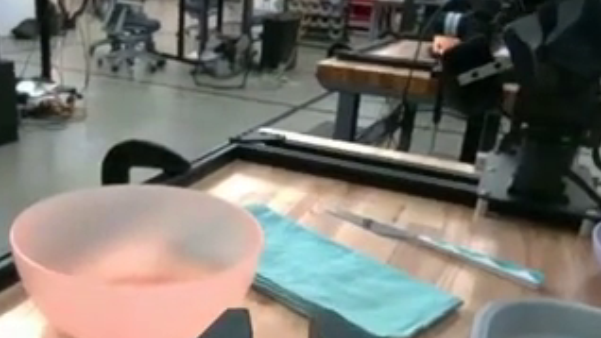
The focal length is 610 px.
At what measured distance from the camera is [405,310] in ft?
1.532

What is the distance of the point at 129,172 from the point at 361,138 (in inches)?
61.50

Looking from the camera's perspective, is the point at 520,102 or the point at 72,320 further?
the point at 520,102

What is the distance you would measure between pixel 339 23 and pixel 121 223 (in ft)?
18.349

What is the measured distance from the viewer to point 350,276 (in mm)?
514

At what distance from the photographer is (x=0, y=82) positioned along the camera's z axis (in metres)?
3.465

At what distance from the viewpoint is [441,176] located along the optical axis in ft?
2.592

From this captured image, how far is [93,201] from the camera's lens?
0.460 m

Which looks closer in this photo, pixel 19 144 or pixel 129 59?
pixel 19 144

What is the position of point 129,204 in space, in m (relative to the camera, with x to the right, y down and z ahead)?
(-0.137, 0.029, 0.478)

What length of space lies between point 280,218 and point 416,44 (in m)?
1.840

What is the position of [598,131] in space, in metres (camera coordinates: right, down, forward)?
(0.308, -0.037, 0.684)

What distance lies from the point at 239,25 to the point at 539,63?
18.827 feet

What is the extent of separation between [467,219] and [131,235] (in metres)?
0.378

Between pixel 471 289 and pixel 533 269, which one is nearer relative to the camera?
pixel 471 289

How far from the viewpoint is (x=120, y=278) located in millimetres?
471

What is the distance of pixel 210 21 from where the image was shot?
5.924m

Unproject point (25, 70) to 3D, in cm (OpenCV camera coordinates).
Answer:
(-212.4, -76.1, 460.9)

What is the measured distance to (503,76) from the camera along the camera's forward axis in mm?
573

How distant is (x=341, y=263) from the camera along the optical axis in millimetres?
535

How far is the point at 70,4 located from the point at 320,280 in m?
5.564

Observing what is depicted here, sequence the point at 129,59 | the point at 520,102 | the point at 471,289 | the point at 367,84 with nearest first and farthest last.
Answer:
the point at 471,289 < the point at 520,102 < the point at 367,84 < the point at 129,59

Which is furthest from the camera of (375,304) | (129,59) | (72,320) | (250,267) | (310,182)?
(129,59)
